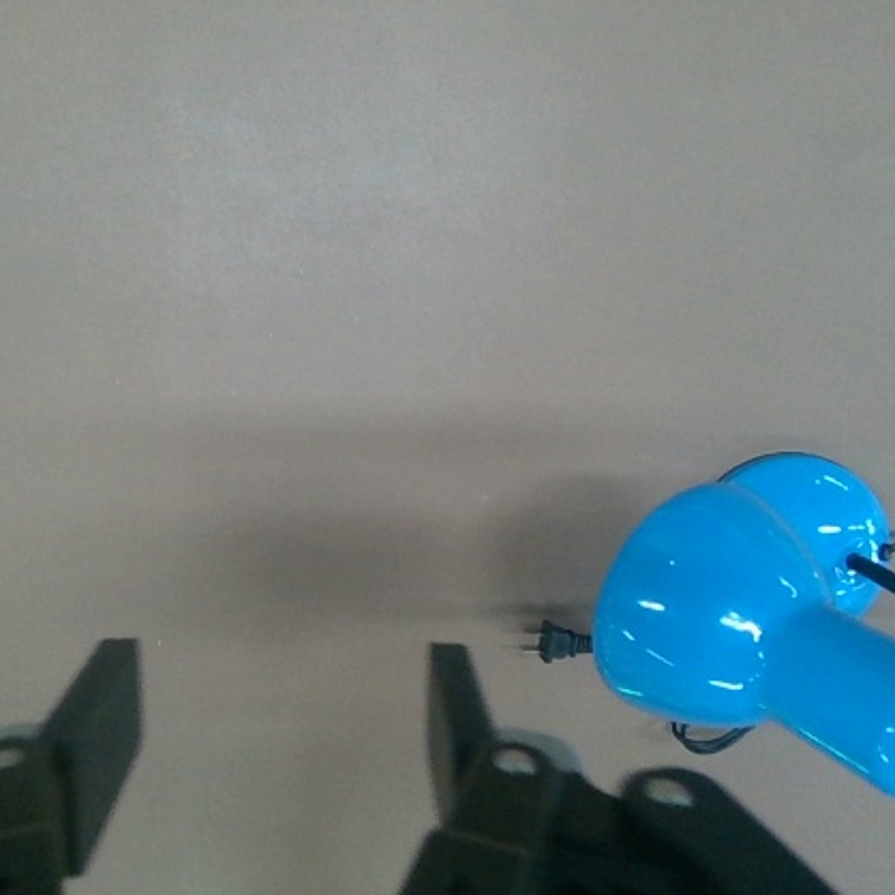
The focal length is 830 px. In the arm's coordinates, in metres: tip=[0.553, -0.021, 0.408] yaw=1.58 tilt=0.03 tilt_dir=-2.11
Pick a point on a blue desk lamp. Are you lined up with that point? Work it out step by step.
Blue desk lamp: at (735, 596)
Going straight down, the gripper lands at: (339, 410)
Error right in the image: about 0.169 m
Error up in the image: about -0.047 m
Image right, in the arm's axes = (cos(yaw), sin(yaw)) = (cos(1.58), sin(1.58)) = (-0.009, 1.000)
Image up, in the arm's axes = (-sin(yaw), cos(yaw)) = (-1.000, -0.009)
Move = error right * image right + error up * image up = 0.169 * (-0.009, 1.000) + (-0.047) * (-1.000, -0.009) = (0.045, 0.169) m
New position = tip + move = (0.553, -0.021) + (0.045, 0.169) = (0.598, 0.148) m
Distance to move = sqrt(0.045^2 + 0.169^2) = 0.175 m
Lined up (within 0.02 m)? 0.175 >= 0.02, so no
